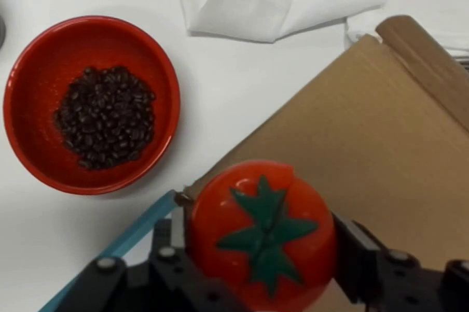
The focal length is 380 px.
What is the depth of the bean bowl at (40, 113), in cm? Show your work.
Actual size ~ 16.3 cm
Edges: (2, 105), (180, 105)
Apparent size = 180 - 2 = 178 px
Depth = focal length * actual size / apparent size = 380 * 16.3 / 178 = 34.8 cm
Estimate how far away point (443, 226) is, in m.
0.21
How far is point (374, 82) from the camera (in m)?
0.22
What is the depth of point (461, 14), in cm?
35.9
